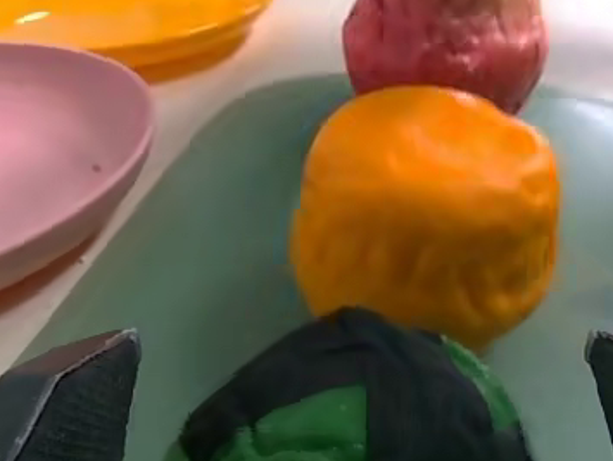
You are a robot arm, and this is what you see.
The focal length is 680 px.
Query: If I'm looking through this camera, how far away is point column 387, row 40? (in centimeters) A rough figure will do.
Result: 25 centimeters
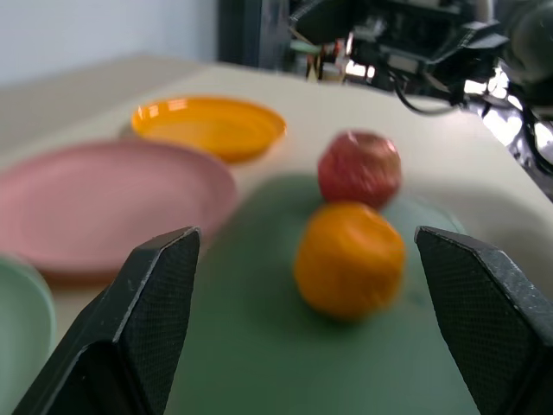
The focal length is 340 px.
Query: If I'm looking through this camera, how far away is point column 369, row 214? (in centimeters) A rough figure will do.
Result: 21 centimeters
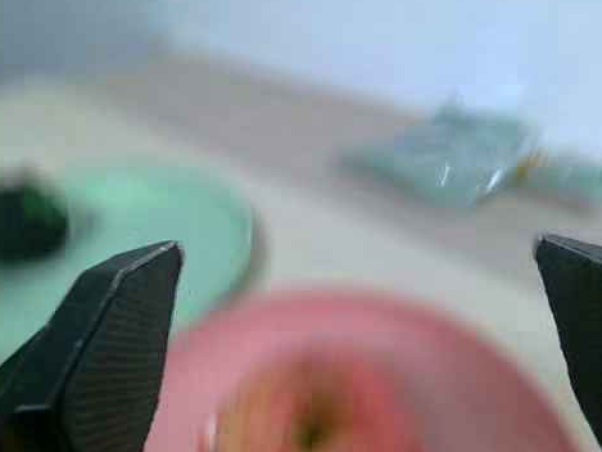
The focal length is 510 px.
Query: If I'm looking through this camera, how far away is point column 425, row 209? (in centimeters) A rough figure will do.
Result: 36 centimeters
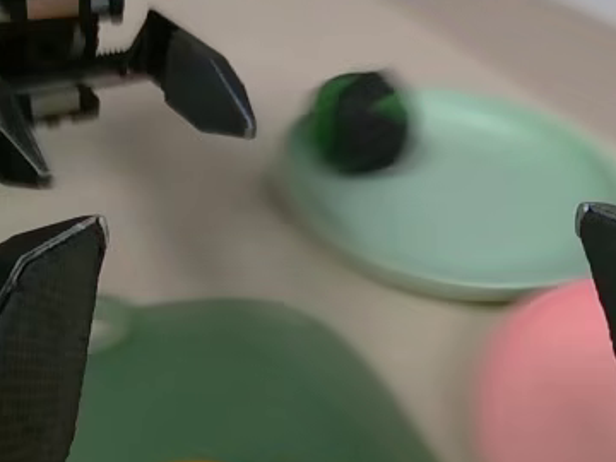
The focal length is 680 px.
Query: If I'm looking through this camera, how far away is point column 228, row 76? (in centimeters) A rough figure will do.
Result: 23 centimeters
